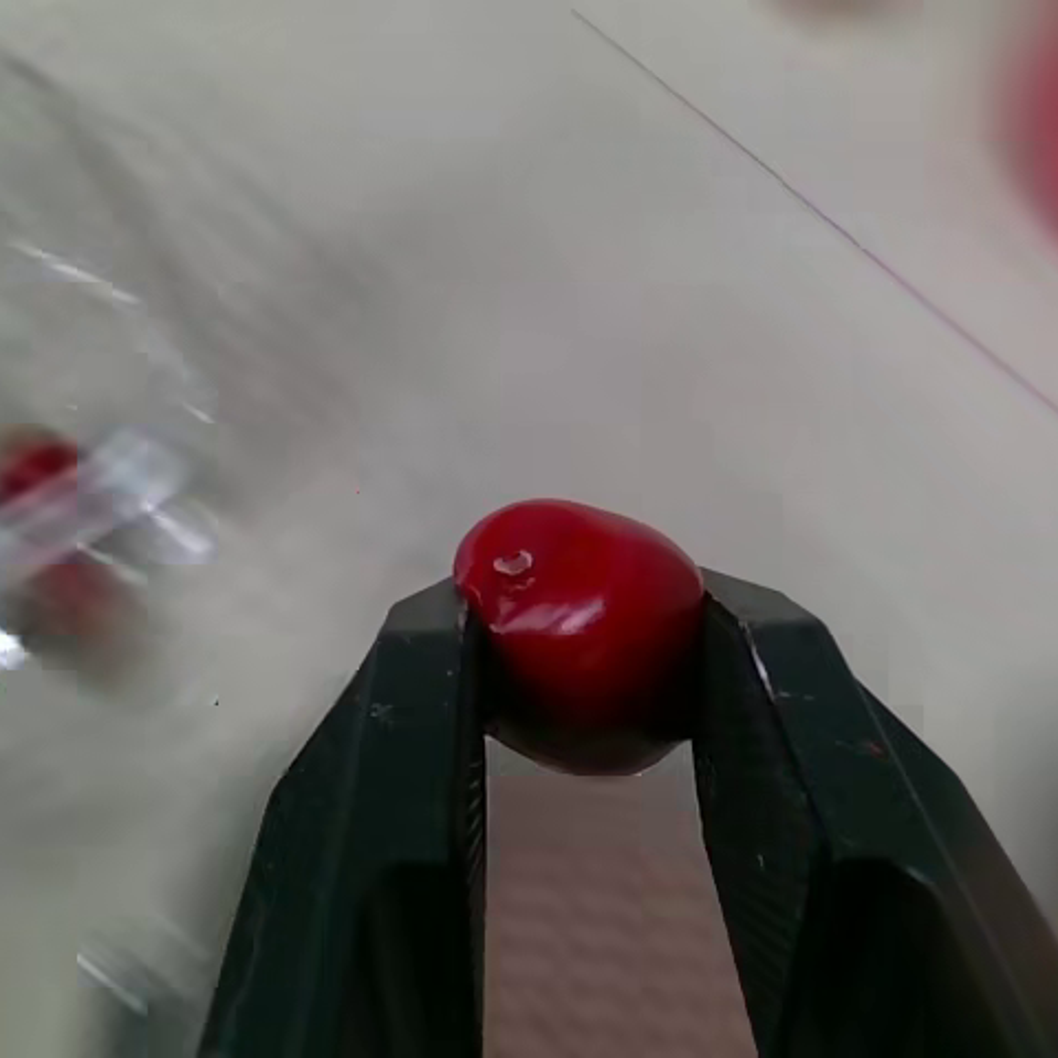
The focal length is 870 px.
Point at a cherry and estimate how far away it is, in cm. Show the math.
Pixel: (585, 596)
Edge pixels: (578, 503), (578, 739)
Size in the image = 739 - 503 = 236 px
True size ≈ 2.4 cm
Depth = focal length · true size / size in the image = 870 · 2.4 / 236 = 8.8 cm
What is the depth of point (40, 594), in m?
0.24
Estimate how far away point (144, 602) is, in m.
0.24
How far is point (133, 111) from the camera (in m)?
0.31
